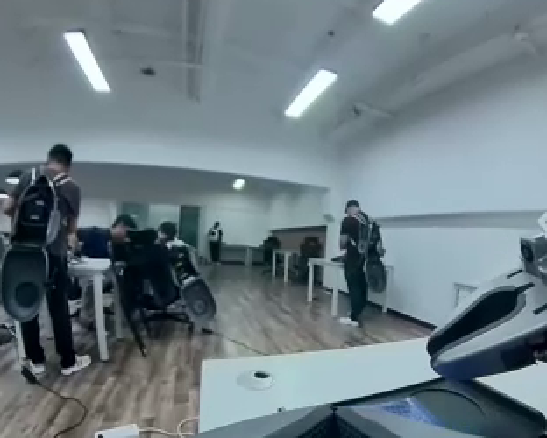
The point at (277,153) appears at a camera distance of 4.92 metres.
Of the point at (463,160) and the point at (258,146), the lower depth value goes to the point at (463,160).
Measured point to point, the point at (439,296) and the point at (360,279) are 1.02 metres apart.
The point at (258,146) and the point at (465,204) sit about 3.49 metres from each other.
